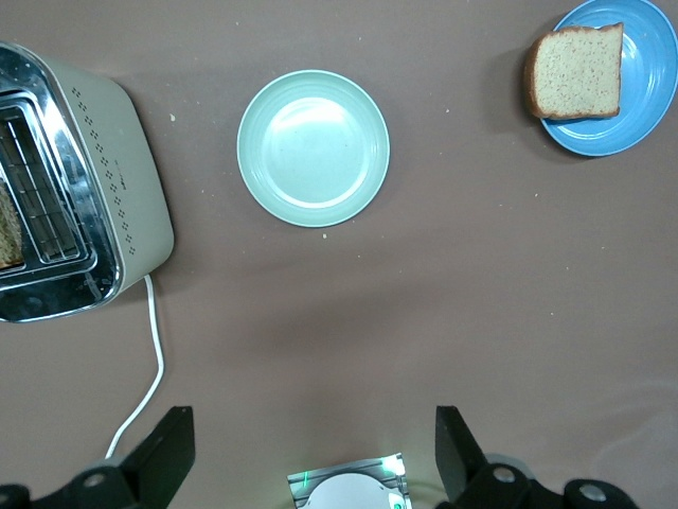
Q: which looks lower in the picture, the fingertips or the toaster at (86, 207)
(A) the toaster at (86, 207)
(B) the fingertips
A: (B) the fingertips
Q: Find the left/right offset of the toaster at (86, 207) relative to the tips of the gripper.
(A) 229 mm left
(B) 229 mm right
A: (A) 229 mm left
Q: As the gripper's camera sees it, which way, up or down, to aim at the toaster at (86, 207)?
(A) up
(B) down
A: (A) up
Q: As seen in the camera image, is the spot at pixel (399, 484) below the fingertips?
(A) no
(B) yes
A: (B) yes
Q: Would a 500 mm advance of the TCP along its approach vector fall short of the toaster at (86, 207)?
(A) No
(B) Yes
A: (A) No
